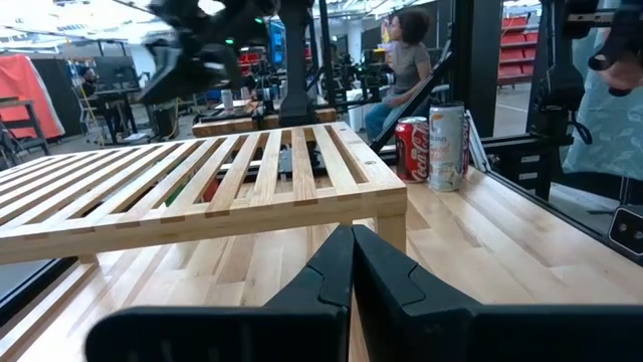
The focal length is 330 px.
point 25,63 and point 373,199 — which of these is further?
point 25,63

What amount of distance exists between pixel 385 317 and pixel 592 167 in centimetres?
305.0

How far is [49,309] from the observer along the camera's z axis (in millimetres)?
390

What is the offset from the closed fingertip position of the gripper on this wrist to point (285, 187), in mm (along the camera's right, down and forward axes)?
(-39, -16, 140)

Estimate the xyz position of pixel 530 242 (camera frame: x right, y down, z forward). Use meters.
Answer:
(0.274, 0.078, 0.427)

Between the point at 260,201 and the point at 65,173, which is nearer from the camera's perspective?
the point at 260,201

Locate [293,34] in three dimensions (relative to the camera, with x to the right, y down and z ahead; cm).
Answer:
(-6.3, -31.7, 69.0)

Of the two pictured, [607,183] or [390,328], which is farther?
[607,183]

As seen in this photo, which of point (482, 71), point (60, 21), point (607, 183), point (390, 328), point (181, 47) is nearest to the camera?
point (390, 328)

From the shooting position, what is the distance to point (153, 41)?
437 mm

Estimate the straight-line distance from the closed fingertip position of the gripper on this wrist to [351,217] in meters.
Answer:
0.098

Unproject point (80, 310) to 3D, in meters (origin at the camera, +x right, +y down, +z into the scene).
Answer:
(-0.291, 0.151, 0.386)

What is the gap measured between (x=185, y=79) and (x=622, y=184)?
9.436 ft

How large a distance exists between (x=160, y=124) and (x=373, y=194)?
5.389m

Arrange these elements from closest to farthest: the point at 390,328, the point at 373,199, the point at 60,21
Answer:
the point at 390,328
the point at 373,199
the point at 60,21

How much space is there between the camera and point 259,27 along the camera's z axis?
0.475 meters

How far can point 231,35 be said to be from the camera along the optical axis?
1.458ft

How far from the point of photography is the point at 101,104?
4.830 meters

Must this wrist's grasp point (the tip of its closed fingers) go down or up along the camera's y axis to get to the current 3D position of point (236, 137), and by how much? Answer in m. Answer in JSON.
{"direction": "up", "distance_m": 0.078}

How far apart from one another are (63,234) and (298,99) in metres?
0.564

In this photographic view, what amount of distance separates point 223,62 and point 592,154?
9.415ft

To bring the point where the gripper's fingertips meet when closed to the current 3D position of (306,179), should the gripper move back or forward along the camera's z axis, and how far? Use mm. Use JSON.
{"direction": "forward", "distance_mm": 125}

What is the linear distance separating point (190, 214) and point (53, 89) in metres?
6.139

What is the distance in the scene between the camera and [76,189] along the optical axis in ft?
0.882

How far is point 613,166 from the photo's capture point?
2237mm

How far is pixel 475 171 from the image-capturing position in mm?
685

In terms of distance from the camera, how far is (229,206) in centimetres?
20.3
